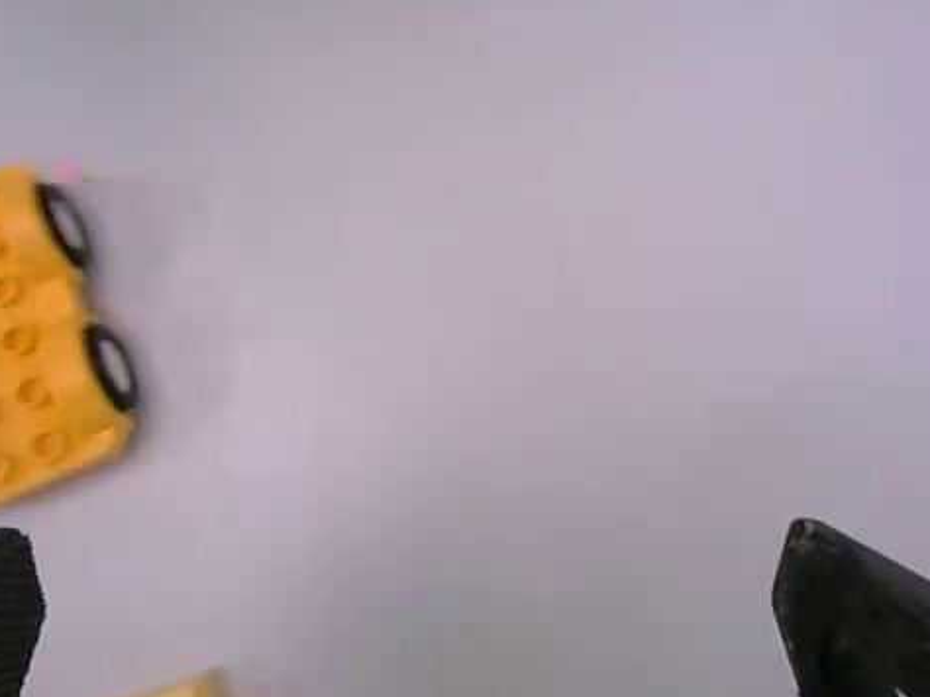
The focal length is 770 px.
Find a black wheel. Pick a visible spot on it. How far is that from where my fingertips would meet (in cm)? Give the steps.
Where the fingertips would meet: pixel (404, 568), depth ≈ 9.5 cm
Black wheel: pixel (106, 354), depth ≈ 22.4 cm
Forward = object depth − fingertip depth = 22.4 − 9.5 = 12.9 cm
Right of the fingertips ≈ -8.6 cm
Down from the fingertips ≈ -1.5 cm
Straight-line distance = √(forward² + right² + down²) = √(12.9² + (-8.6)² + (-1.5)²) = 15.6 cm
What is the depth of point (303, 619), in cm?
21.3
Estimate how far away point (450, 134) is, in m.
0.253
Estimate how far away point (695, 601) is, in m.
0.212
